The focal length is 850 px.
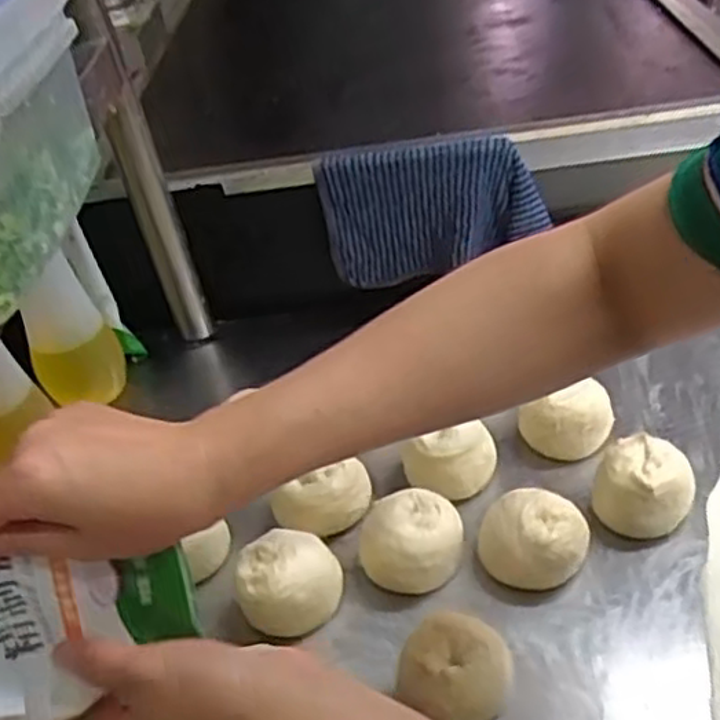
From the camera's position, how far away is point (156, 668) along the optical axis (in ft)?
1.167

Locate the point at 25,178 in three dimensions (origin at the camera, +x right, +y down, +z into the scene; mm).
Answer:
(-146, -79, 386)

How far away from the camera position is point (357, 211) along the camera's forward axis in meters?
0.813

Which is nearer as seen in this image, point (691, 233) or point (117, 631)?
point (691, 233)

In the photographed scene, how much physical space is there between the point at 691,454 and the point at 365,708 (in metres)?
0.417

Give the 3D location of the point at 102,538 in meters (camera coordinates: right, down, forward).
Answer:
(-0.116, 0.081, 0.384)

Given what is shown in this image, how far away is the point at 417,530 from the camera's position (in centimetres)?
56.2

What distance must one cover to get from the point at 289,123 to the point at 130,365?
0.389 meters

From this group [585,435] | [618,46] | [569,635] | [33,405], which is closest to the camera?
[569,635]

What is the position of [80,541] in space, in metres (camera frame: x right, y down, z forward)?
(-0.125, 0.082, 0.383)

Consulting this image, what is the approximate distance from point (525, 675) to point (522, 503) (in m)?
0.111

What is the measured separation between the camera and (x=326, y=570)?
57.0 cm

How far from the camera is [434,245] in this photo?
82.7 cm

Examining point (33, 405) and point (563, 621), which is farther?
point (33, 405)

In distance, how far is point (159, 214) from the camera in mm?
801

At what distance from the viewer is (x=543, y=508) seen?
56.3cm

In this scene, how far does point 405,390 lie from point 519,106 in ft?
2.545

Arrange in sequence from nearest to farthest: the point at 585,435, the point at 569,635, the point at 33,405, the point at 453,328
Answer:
the point at 453,328
the point at 569,635
the point at 585,435
the point at 33,405

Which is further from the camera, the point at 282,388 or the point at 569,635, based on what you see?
the point at 569,635

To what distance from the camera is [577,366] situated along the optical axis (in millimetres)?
415

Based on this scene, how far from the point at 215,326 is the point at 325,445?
1.645 feet

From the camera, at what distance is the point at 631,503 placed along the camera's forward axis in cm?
57.1

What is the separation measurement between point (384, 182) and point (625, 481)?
364 millimetres
